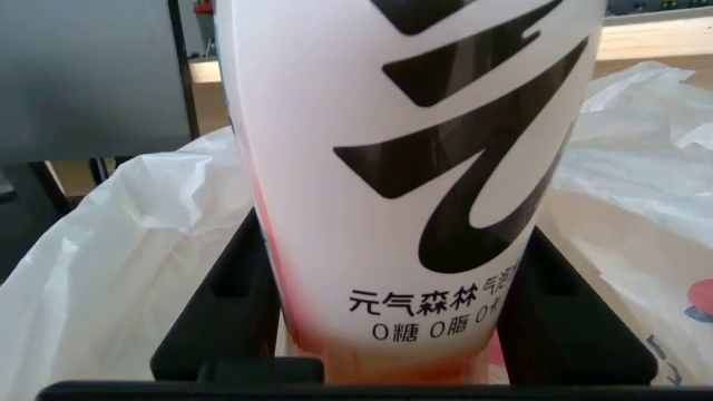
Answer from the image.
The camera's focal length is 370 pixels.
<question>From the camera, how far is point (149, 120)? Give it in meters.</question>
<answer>0.338 m</answer>
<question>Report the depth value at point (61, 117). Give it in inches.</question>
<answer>13.9 in</answer>
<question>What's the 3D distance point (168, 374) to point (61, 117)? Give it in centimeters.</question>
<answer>40.2 cm</answer>
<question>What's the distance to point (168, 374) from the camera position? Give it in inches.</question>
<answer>2.5 in</answer>
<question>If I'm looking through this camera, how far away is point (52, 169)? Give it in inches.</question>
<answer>17.0 in</answer>
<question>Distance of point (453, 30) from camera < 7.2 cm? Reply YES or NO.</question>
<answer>YES</answer>
